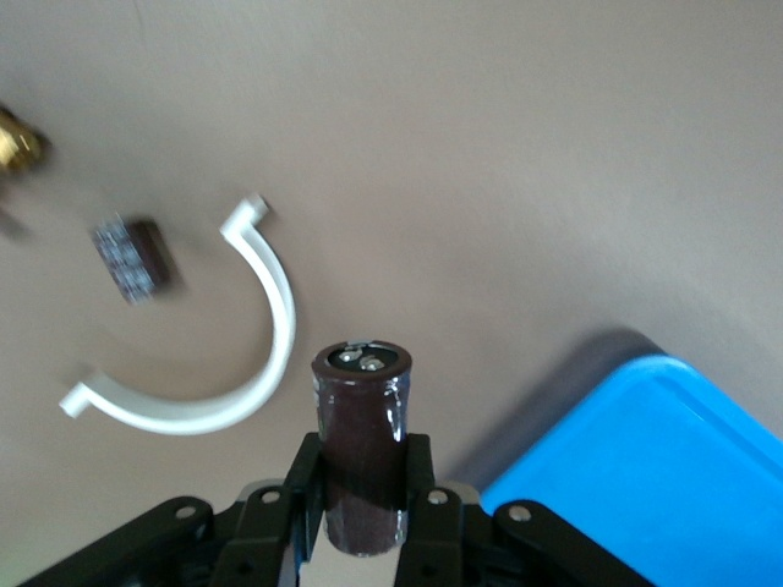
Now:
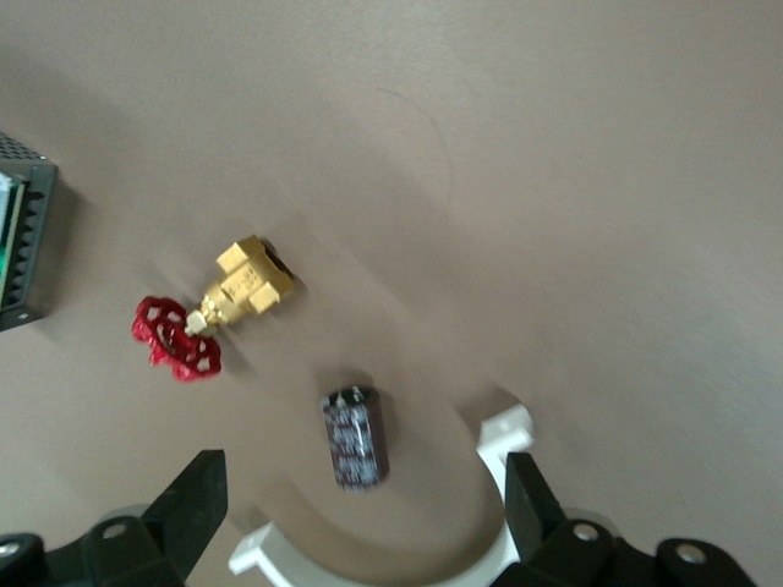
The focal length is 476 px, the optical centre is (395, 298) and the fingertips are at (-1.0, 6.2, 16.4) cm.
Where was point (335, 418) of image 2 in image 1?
[101, 241]
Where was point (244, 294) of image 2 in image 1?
out of view
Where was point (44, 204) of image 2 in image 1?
out of view
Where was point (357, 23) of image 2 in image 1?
out of view
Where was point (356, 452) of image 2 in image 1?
[125, 262]
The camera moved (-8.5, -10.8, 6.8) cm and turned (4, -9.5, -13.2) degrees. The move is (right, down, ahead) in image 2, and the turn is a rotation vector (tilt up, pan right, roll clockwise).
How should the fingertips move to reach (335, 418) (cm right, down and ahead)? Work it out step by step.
In image 1: (101, 241)
Lens distortion: small
With the camera's turn undone = (101, 241) rotated by (-4, 9.5, 13.2) degrees = (217, 226)
Parallax in y = 226 − 418 = -192 px
Pixels from centre = 226 − 298 = -72 px
Depth = (focal length × move down − pixels from centre × move ahead) ÷ parallax = (476 × (-10.8) − (-72) × 6.8) ÷ (-192) = (-5140.8 − (-489.6)) ÷ (-192) = -4651.2 ÷ (-192) = 24.2 cm
Right of the camera = (x − centre x) × depth ÷ focal length = (335 − 395) × 24.2 ÷ 476 = -3.1 cm
Down from the camera = (y − centre y) × depth ÷ focal length = (418 − 298) × 24.2 ÷ 476 = 6.1 cm
From the fingertips = (right, down, depth) − fingertips = (-3.1, 6.1, 24.2) − (-1.0, 6.2, 16.4) = (-2.1, -0.1, 7.8) cm
Would the fingertips close on that exact spot? no
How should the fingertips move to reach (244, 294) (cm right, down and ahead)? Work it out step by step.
In image 1: out of view, so can't triangulate
Depth ≈ 22.9 cm
Right of the camera = (x − centre x) × depth ÷ focal length = (244 − 395) × 22.9 ÷ 476 = -7.3 cm
Down from the camera = (y − centre y) × depth ÷ focal length = (294 − 298) × 22.9 ÷ 476 = -0.2 cm
From the fingertips = (right, down, depth) − fingertips = (-7.3, -0.2, 22.9) − (-1.0, 6.2, 16.4) = (-6.3, -6.4, 6.5) cm
Would the fingertips close on that exact spot? no
